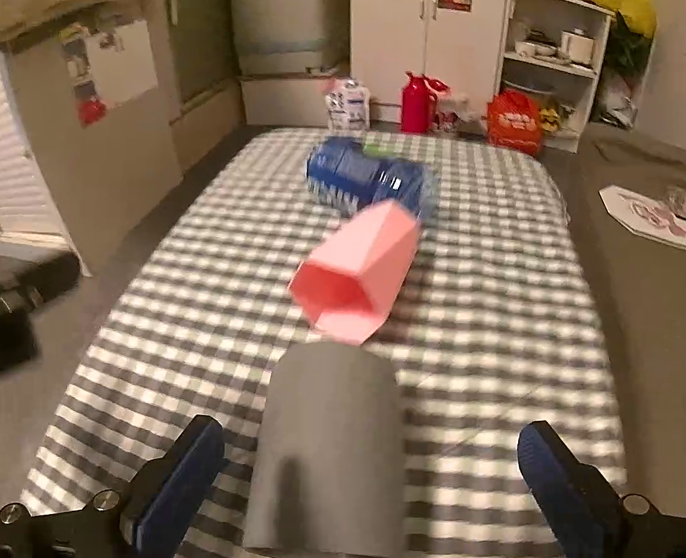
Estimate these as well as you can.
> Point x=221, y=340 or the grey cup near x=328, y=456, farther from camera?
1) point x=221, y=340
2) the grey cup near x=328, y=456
1) point x=221, y=340
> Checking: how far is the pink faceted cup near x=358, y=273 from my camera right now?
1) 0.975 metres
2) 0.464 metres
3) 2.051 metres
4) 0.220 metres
4) 0.220 metres
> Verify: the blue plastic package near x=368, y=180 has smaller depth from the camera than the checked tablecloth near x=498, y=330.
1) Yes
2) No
2) No
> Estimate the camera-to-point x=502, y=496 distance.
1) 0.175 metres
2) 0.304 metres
1) 0.175 metres
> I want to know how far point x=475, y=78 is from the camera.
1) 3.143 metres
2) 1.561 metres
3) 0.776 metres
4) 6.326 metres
2) 1.561 metres
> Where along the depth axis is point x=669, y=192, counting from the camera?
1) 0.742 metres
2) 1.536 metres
1) 0.742 metres
